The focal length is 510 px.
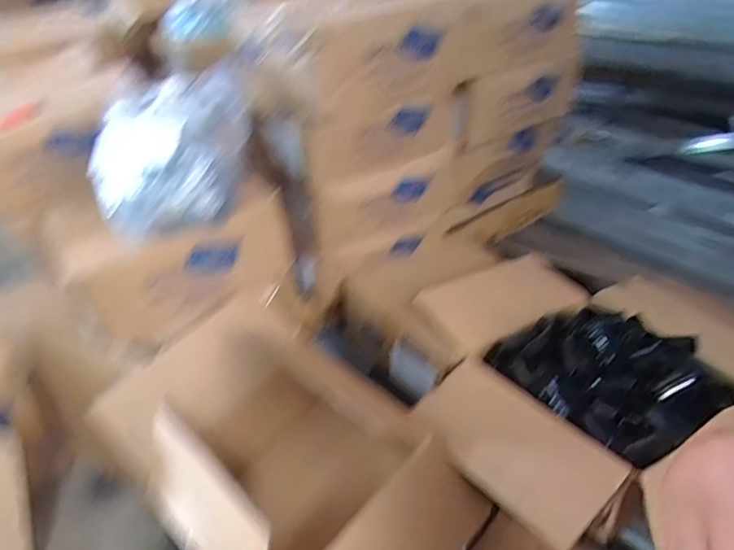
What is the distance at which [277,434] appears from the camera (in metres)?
0.807

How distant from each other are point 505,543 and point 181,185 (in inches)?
27.56

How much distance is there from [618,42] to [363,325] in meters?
1.670

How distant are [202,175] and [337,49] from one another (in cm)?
27.0

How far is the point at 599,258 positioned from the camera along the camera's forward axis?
1.506 metres

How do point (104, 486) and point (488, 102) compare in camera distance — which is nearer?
point (104, 486)

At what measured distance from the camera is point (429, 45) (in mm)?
839

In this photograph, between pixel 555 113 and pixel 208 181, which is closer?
pixel 208 181

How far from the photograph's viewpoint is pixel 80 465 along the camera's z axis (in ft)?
3.008

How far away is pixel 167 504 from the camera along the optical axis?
0.699m

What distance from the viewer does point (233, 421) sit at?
0.801 meters

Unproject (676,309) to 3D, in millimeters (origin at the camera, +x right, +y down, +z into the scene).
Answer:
(550, 61, 914)

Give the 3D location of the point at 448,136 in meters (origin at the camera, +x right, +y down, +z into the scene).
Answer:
(0.160, -0.271, 1.006)

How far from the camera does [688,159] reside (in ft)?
5.498

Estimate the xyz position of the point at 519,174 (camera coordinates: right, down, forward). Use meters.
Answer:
(0.380, -0.250, 1.282)

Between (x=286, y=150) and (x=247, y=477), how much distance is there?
1.749 feet

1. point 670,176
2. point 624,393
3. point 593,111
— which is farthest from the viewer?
point 593,111

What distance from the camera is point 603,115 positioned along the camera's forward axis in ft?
7.088

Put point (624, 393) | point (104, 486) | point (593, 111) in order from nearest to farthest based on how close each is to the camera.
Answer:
1. point (624, 393)
2. point (104, 486)
3. point (593, 111)

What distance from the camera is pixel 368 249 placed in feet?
3.282

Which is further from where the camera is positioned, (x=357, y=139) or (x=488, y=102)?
(x=488, y=102)

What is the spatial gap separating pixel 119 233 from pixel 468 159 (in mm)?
688

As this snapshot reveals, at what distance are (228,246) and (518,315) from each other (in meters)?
0.527
